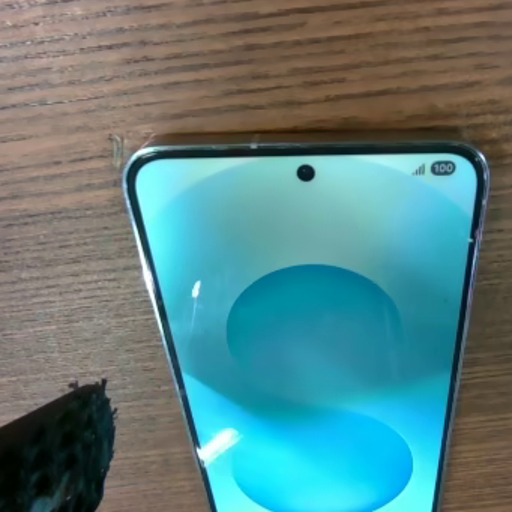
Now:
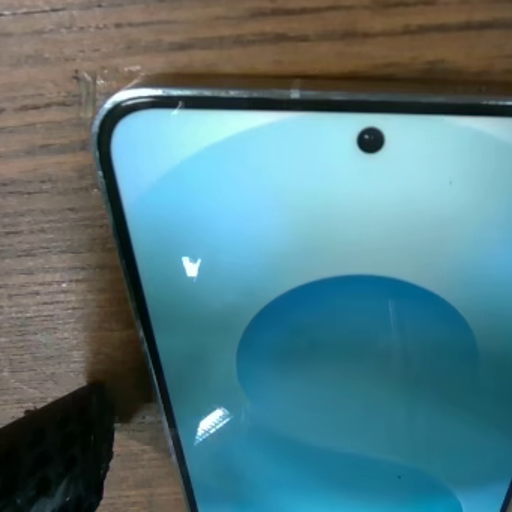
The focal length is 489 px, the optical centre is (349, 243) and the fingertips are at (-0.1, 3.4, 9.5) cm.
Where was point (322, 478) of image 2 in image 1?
[297, 426]
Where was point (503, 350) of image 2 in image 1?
[418, 316]
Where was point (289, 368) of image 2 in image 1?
[265, 336]
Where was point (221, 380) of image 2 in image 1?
[216, 348]
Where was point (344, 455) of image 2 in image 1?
[312, 406]
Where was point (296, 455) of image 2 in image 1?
[276, 407]
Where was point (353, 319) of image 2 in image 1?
[307, 296]
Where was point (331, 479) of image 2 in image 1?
[303, 427]
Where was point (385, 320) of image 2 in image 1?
[329, 297]
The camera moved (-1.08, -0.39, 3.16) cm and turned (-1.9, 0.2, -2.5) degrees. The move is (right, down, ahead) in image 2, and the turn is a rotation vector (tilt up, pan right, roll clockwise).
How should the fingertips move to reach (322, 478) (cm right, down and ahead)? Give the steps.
Match in image 1: (297, 426)
Lens distortion: small
Corrected for the turn = (297, 426) rotated by (1.9, -0.2, 2.5) degrees = (288, 405)
Parallax in y = 405 - 478 = -73 px
Pixels from centre = 405 - 243 = 162 px
Depth = (focal length * move down - pixels from centre * move ahead) / parallax = (489 * (-0.39) - 162 * 3.16) / (-73) = (-190.71 - 511.92) / (-73) = -702.63 / (-73) = 9.6 cm
Right of the camera = (x - centre x) * depth / focal length = (322 - 349) * 9.6 / 489 = -0.5 cm
Down from the camera = (y - centre y) * depth / focal length = (478 - 243) * 9.6 / 489 = 4.6 cm
From the fingertips = (right, down, depth) - fingertips = (-0.5, 4.6, 9.6) - (-0.1, 3.4, 9.5) = (-0.4, 1.2, 0.1) cm
Between the fingers? maybe
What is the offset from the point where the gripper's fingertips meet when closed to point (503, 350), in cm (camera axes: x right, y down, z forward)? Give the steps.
Match in image 1: (418, 316)
Lens distortion: small
Corrected for the turn = (418, 316) rotated by (1.9, -0.2, 2.5) degrees = (413, 302)
Parallax in x = 413 - 503 = -90 px
Pixels from centre = 413 - 349 = 64 px
Depth = (focal length * move right - pixels from centre * move ahead) / parallax = (489 * (-1.08) - 64 * 3.16) / (-90) = (-528.12 - 202.24) / (-90) = -730.36 / (-90) = 8.1 cm
Right of the camera = (x - centre x) * depth / focal length = (503 - 349) * 8.1 / 489 = 2.6 cm
Down from the camera = (y - centre y) * depth / focal length = (350 - 243) * 8.1 / 489 = 1.8 cm
From the fingertips = (right, down, depth) - fingertips = (2.6, 1.8, 8.1) - (-0.1, 3.4, 9.5) = (2.7, -1.6, -1.4) cm
Between the fingers? no
